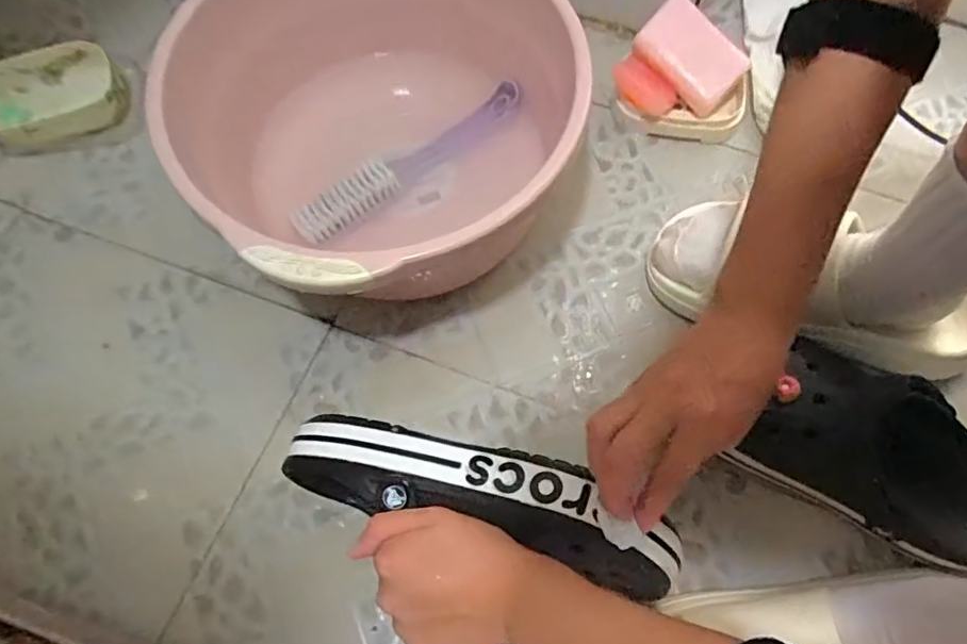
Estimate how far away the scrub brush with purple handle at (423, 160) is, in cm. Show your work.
Endpoints: (299, 235), (520, 91)
Actual span: about 23.0 cm
Span in the image = sqrt((520 - 299)^2 + (235 - 91)^2) = 264 px
Focal length: about 600 px
Depth = focal length * actual span / span in the image = 600 * 23.0 / 264 = 52.3 cm
